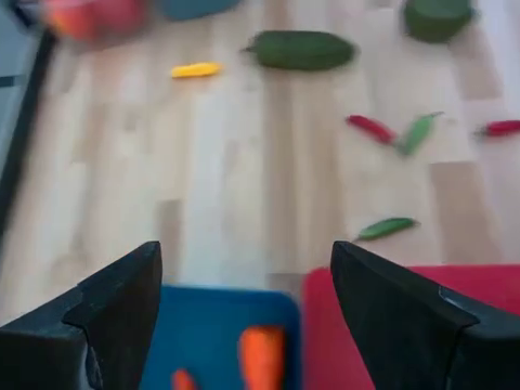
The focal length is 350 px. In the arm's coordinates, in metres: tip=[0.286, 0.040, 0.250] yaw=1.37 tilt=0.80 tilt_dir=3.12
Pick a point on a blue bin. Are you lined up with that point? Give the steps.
Blue bin: pixel (205, 314)
Spot straight below the gripper: (273, 326)
Error right in the picture ≈ -0.067 m
Error up in the picture ≈ 0.015 m
Picture right, in the arm's axes = (cos(yaw), sin(yaw)) = (cos(1.37), sin(1.37)) = (0.199, 0.980)
Picture up, in the arm's axes = (-sin(yaw), cos(yaw)) = (-0.980, 0.199)
Move = error right × picture right + error up × picture up = -0.067 × (0.199, 0.980) + 0.015 × (-0.980, 0.199) = (-0.028, -0.063) m
Goal = tip + move = (0.286, 0.040) + (-0.028, -0.063) = (0.258, -0.023) m
Length of the move = √((-0.028)² + (-0.063)²) = 0.069 m
Lined up (within 0.02 m)? 0.069 ≥ 0.02, so no
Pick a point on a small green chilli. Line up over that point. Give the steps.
Small green chilli: pixel (390, 225)
Spot straight below the gripper: (273, 326)
Error right in the picture ≈ 0.122 m
Error up in the picture ≈ 0.093 m
Picture right, in the arm's axes = (cos(yaw), sin(yaw)) = (cos(1.37), sin(1.37)) = (0.199, 0.980)
Picture up, in the arm's axes = (-sin(yaw), cos(yaw)) = (-0.980, 0.199)
Move = error right × picture right + error up × picture up = 0.122 × (0.199, 0.980) + 0.093 × (-0.980, 0.199) = (-0.067, 0.138) m
Goal = tip + move = (0.286, 0.040) + (-0.067, 0.138) = (0.219, 0.178) m
Length of the move = √((-0.067)² + 0.138²) = 0.153 m
Lined up before the move (within 0.02 m)? 0.153 ≥ 0.02, so no
